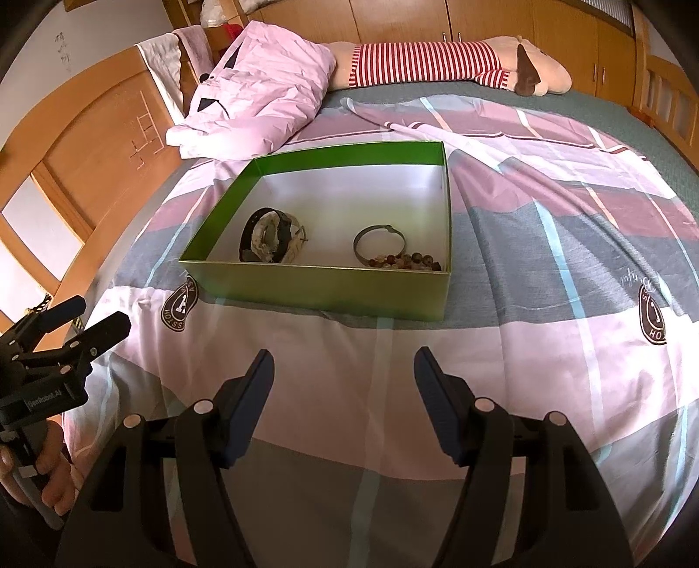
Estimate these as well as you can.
Question: Is the pink quilt at (258, 91) more distant from the camera than 96 centimeters? True or false?
Answer: false

Question: Estimate how far from the lens the green box at (315, 290) is.
Answer: 22.8 centimeters

Question: Taking depth into account, what's the distance between the surface at (430, 176) and the pink quilt at (258, 91)?
Answer: 48.3 centimeters

Question: How far is the dark strap at (283, 244) to the green box at (315, 290)?
Answer: 9.2 centimeters

Question: What is the distance between the camera and the surface at (351, 313)?
Answer: 25.2 centimeters

Question: Tell me the distance between the camera and the dark strap at (283, 244).
Answer: 29.2 centimeters

